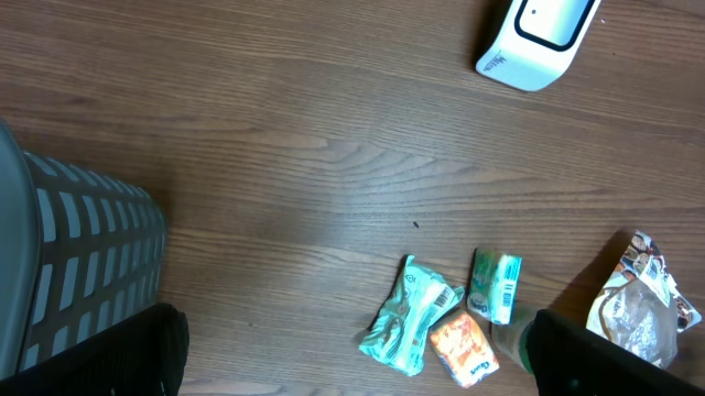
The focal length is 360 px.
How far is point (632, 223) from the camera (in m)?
0.465
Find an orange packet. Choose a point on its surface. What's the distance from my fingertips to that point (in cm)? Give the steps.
Where the fingertips would meet: pixel (350, 325), depth ≈ 9.5 cm
Orange packet: pixel (458, 341), depth ≈ 40.5 cm
Ahead = object depth − fingertip depth = 40.5 − 9.5 = 31.0 cm
Right of the fingertips ≈ 12.0 cm
Down from the fingertips ≈ 12.8 cm
Total distance = √(ahead² + right² + down²) = √(31.0² + 12.0² + 12.8²) = 35.6 cm
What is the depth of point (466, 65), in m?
0.436
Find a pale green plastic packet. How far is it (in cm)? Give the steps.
Location: (424, 297)
Edges: (387, 364), (437, 273)
Apparent size = √((437 − 387)² + (364 − 273)²) = 104 px
Physical size ≈ 11.2 cm
Distance = focal length × physical size ÷ apparent size = 360 × 11.2 ÷ 104 = 38.8 cm
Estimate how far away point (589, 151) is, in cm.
45.7
